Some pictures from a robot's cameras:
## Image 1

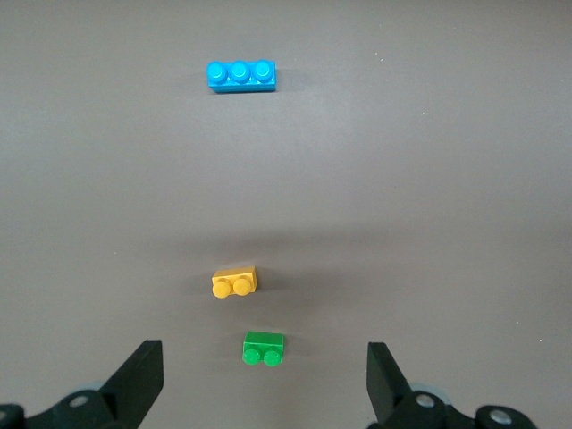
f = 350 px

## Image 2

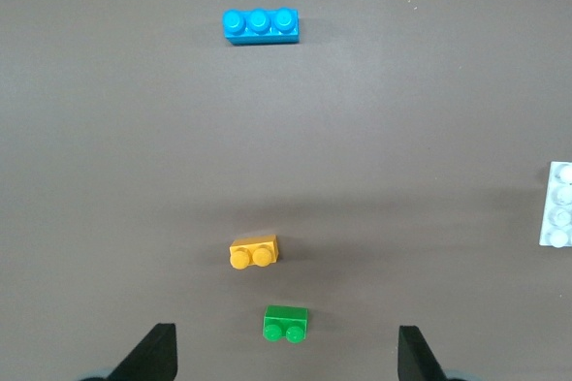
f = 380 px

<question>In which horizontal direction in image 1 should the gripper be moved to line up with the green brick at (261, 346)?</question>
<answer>left</answer>
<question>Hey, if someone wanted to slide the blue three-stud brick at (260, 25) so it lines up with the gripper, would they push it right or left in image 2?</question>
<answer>right</answer>
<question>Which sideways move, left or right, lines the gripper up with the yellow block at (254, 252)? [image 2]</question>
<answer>left</answer>
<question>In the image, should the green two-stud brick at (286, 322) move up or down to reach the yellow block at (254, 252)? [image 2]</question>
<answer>up</answer>
